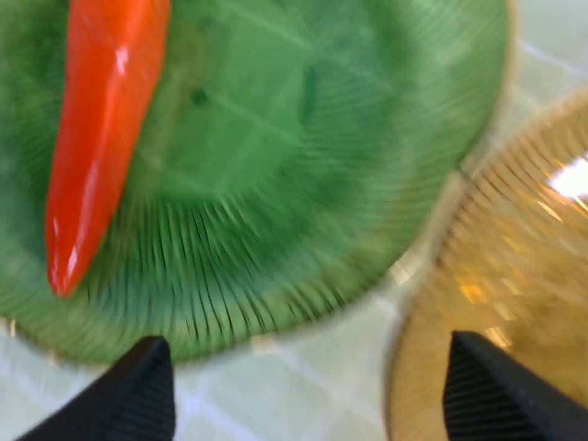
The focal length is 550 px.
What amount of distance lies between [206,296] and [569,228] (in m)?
0.135

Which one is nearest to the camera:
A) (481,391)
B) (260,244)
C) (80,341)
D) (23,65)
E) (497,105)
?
(481,391)

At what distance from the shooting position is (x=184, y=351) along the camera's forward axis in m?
0.193

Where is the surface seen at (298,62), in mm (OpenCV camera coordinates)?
(2, -67, 238)

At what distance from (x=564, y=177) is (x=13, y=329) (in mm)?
202

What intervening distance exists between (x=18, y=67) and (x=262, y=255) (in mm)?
144

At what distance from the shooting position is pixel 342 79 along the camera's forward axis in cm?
23.2

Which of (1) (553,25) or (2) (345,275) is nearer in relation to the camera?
(2) (345,275)

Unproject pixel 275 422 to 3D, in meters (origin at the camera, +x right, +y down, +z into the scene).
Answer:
(-0.007, 0.079, 0.217)

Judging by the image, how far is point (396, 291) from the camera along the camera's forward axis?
0.215m

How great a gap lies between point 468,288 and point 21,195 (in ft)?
0.615

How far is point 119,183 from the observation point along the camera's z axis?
0.231 m

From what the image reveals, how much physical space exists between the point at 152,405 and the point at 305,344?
0.120 m

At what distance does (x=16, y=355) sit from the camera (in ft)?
0.796

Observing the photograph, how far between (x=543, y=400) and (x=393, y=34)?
0.169m

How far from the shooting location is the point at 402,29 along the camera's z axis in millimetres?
219

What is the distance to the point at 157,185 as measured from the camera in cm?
24.1

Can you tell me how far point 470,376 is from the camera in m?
0.103

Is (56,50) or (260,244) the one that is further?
(56,50)

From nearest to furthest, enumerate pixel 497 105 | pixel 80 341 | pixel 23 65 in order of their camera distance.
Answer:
pixel 497 105, pixel 80 341, pixel 23 65

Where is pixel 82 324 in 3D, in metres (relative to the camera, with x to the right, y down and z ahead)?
(-0.081, 0.040, 0.212)

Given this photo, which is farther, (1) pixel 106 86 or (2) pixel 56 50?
(2) pixel 56 50

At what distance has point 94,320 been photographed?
21.5cm
